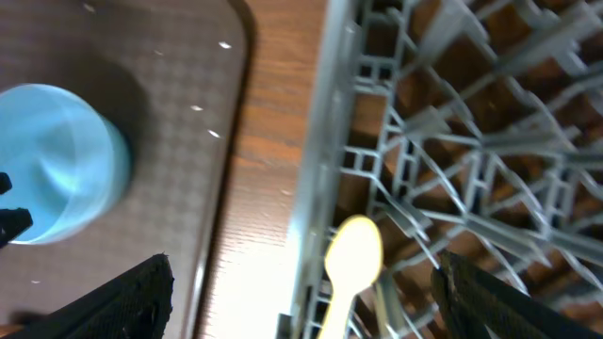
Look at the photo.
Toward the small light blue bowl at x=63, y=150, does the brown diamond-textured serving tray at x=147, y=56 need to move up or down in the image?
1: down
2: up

1

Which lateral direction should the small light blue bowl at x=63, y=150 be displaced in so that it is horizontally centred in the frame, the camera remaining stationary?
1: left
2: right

2

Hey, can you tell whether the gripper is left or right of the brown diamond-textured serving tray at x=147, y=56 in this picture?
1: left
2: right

2

